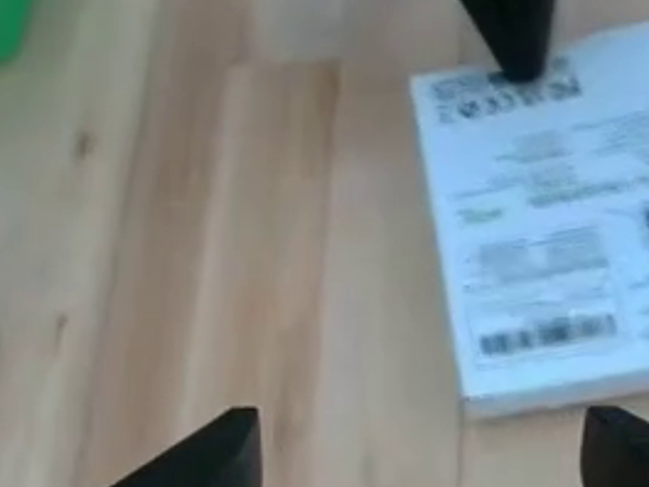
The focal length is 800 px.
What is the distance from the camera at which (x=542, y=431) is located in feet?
0.732

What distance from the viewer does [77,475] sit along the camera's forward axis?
0.840ft

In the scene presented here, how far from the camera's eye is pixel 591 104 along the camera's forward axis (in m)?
0.262

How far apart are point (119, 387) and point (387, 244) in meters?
0.102

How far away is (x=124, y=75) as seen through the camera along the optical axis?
0.337 m

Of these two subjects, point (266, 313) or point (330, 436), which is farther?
point (266, 313)

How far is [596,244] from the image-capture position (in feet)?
0.771

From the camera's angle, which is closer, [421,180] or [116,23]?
[421,180]

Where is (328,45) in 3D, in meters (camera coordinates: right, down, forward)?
(0.002, -0.076, 0.315)

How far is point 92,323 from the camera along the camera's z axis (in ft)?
0.928

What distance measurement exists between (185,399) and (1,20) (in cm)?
19.0

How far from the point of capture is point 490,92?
0.275 metres

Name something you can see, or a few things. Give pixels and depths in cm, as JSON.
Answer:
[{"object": "packet", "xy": [596, 212], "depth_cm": 24.0}]

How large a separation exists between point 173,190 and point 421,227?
0.097 meters

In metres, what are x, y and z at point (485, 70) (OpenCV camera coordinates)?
(0.057, -0.060, 0.282)

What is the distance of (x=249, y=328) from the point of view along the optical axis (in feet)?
0.871

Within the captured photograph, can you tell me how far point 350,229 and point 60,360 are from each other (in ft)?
0.364
